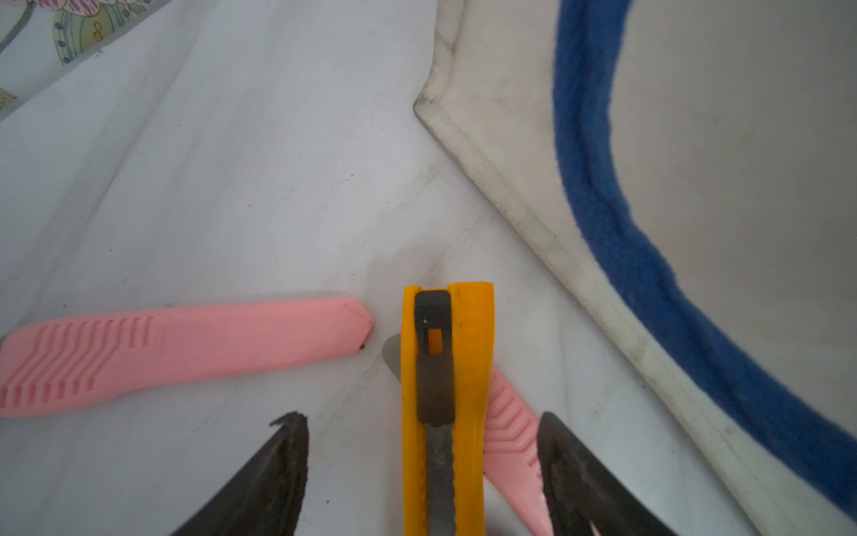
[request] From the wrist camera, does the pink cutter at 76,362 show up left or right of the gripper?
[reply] Left for the pink cutter at 76,362.
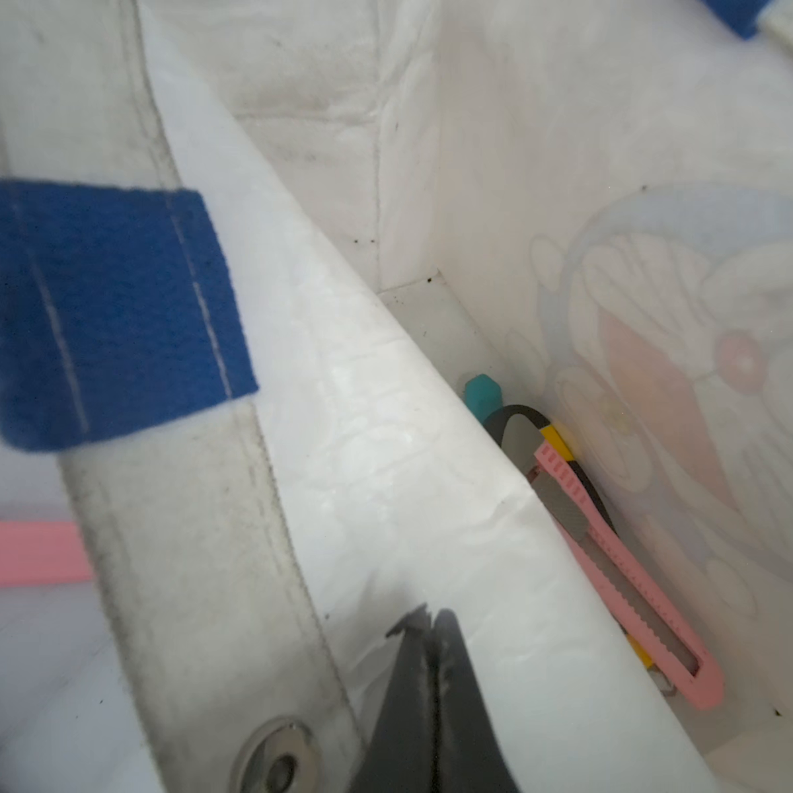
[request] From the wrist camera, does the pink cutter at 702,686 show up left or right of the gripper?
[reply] Right for the pink cutter at 702,686.
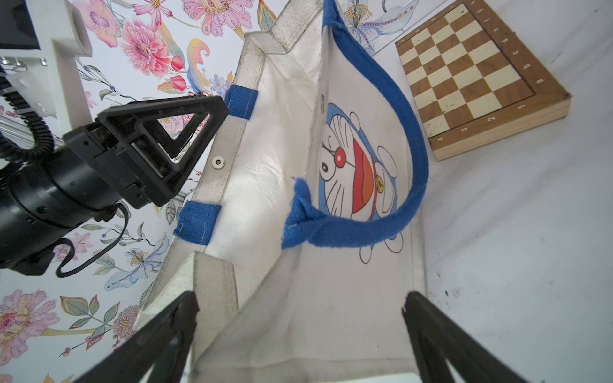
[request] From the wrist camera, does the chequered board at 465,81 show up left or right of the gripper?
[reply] Right for the chequered board at 465,81.
